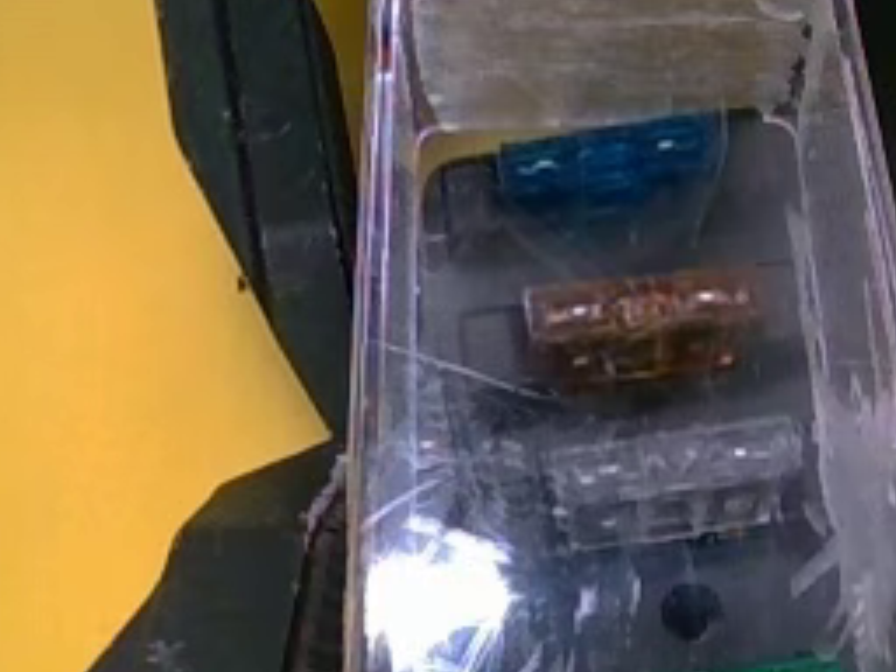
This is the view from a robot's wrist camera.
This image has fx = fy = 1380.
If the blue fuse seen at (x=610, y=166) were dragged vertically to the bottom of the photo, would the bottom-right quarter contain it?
yes
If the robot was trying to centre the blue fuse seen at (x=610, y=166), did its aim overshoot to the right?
no
